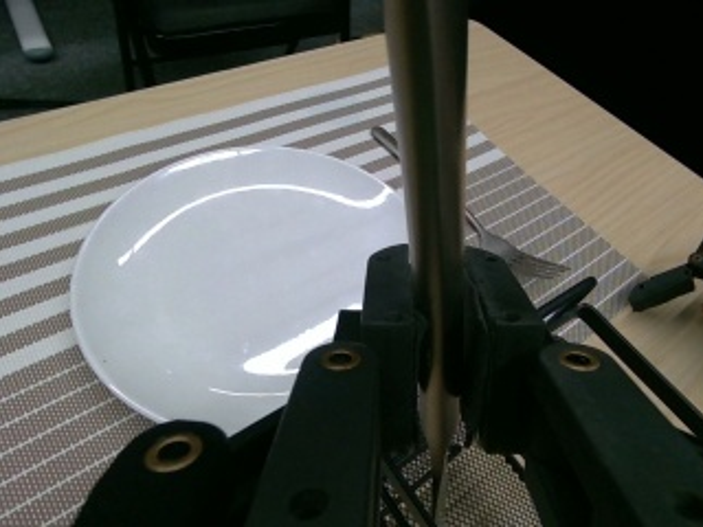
sensor-to-spot at (198, 143) distance (centimetres): 36
round white plate position in the image: (225, 264)
depth at the spot at (425, 486) (centimetres): 22
